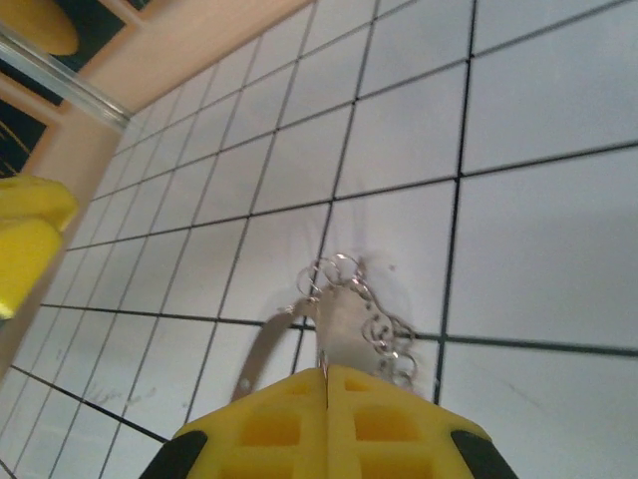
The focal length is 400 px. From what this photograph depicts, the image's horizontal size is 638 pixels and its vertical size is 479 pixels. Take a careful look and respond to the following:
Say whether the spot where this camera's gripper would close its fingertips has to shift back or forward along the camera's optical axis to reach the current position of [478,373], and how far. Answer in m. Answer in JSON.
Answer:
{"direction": "forward", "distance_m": 0.095}

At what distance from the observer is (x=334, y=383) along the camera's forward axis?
3.16 inches

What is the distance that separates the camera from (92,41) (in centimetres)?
66.4

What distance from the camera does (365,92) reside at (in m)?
0.340

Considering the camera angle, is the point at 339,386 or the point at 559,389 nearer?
the point at 339,386

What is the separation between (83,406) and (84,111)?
0.618 metres

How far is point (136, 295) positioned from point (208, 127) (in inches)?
9.29

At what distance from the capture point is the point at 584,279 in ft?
0.580

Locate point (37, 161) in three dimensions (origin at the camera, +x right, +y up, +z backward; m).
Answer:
(-0.522, 0.153, -0.723)

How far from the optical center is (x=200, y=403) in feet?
0.994

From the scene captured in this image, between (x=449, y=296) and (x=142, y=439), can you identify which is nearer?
(x=449, y=296)

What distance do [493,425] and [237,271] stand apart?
23.4cm

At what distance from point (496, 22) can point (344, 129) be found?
0.134m

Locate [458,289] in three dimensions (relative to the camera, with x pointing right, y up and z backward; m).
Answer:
(0.075, -0.025, -0.213)

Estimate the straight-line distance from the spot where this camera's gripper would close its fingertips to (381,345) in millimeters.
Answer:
139

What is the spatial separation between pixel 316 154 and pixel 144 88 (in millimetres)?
562

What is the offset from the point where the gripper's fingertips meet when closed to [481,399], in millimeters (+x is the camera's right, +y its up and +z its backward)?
(74, -38, -90)

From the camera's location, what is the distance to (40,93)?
2.411ft

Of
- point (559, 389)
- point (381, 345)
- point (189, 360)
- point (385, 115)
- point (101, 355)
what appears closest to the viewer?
point (559, 389)

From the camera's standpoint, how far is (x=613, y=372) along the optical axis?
0.157 metres

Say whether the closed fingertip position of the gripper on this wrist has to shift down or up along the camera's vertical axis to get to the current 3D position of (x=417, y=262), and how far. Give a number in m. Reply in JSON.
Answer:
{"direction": "up", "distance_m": 0.023}

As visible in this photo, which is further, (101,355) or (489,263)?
(101,355)

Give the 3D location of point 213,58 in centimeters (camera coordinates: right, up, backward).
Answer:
(-17.0, 30.0, -63.4)

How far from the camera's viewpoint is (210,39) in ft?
1.972

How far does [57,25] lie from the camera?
25.56 inches

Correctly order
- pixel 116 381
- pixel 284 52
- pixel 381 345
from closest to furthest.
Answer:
pixel 381 345, pixel 116 381, pixel 284 52

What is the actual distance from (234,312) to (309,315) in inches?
3.33
